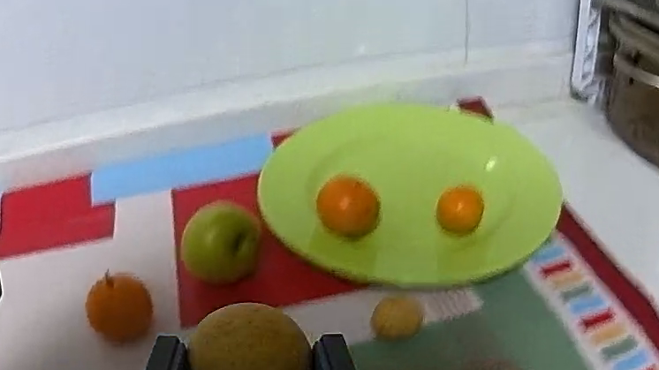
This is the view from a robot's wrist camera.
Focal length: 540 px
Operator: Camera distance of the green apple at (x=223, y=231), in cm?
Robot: 32.2 cm.
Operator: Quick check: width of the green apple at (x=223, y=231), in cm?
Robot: That'd be about 4.7 cm.
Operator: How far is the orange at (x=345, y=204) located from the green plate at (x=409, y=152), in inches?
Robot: Around 4.7 in, point to point.
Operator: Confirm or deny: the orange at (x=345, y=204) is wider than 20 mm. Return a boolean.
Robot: True
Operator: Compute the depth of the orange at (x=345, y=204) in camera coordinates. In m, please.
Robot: Estimated at 0.338 m.
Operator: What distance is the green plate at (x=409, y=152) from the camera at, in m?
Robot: That's 0.426 m.
